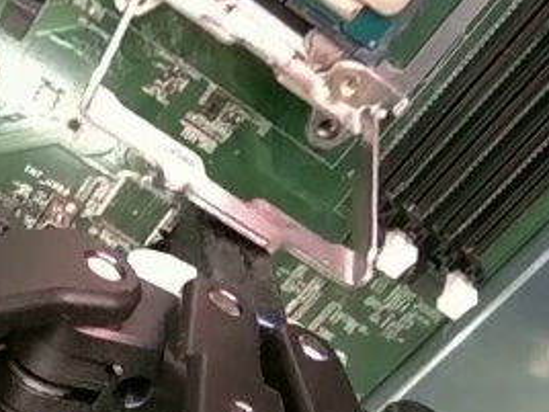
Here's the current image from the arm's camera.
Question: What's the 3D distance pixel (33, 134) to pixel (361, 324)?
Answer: about 10.3 centimeters

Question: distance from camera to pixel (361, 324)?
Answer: about 23.1 centimeters

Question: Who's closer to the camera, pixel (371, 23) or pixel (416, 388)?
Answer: pixel (371, 23)

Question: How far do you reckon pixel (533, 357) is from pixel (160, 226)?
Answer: about 9.7 centimeters

